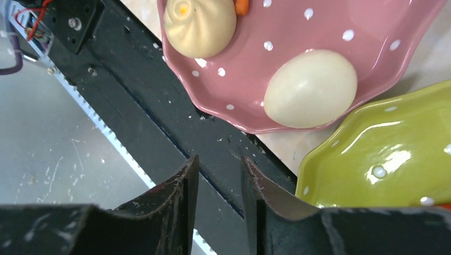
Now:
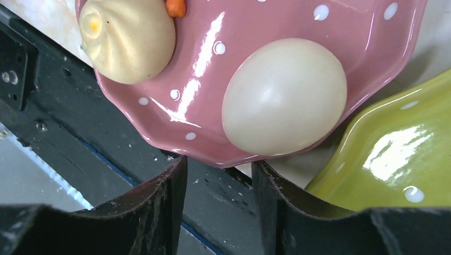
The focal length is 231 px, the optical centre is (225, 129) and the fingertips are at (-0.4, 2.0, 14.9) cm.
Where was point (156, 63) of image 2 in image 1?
[217, 46]
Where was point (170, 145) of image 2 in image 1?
[212, 110]
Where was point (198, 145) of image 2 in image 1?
[234, 115]
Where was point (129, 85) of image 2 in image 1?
[187, 58]
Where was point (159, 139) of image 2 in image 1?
[205, 105]
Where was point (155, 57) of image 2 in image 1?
[219, 42]
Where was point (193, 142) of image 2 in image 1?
[232, 111]
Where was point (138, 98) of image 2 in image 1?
[191, 70]
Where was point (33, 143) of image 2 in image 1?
[79, 83]
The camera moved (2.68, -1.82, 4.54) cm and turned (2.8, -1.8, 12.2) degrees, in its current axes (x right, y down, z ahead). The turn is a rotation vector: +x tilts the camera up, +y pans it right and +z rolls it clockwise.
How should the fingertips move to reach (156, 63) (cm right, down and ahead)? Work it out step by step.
Same point in image 1: (217, 46)
Lens distortion: small
With the camera's turn undone = (217, 46) rotated by (-2.8, 1.8, -12.2) degrees = (208, 61)
Disparity in x = 208 - 156 = 52 px
Pixels from centre = 208 - 225 = -17 px
Depth = (focal length * move right - pixels from centre * move ahead) / disparity = (231 * 2.68 - (-17) * 4.54) / 52 = (619.08 - (-77.18)) / 52 = 696.26 / 52 = 13.4 cm
Right of the camera = (x - centre x) * depth / focal length = (156 - 225) * 13.4 / 231 = -4.0 cm
Down from the camera = (y - centre y) * depth / focal length = (63 - 129) * 13.4 / 231 = -3.8 cm
Offset = (right, down, depth) - fingertips = (-4.0, -3.8, 13.4) - (-0.4, 2.0, 14.9) = (-3.6, -5.8, -1.5) cm
If I closed now, would that point be between the fingertips? no
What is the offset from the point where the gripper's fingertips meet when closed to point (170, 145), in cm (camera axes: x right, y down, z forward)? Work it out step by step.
Same point in image 1: (212, 110)
Lens distortion: small
With the camera's turn undone = (212, 110) rotated by (-2.8, 1.8, -12.2) degrees = (217, 124)
Disparity in x = 217 - 170 = 47 px
Pixels from centre = 217 - 225 = -8 px
Depth = (focal length * move right - pixels from centre * move ahead) / disparity = (231 * 2.68 - (-8) * 4.54) / 47 = (619.08 - (-36.32)) / 47 = 655.4 / 47 = 13.9 cm
Right of the camera = (x - centre x) * depth / focal length = (170 - 225) * 13.9 / 231 = -3.3 cm
Down from the camera = (y - centre y) * depth / focal length = (145 - 129) * 13.9 / 231 = 1.0 cm
Offset = (right, down, depth) - fingertips = (-3.3, 1.0, 13.9) - (-0.4, 2.0, 14.9) = (-2.9, -1.0, -1.0) cm
If I closed now, would that point be between the fingertips? maybe
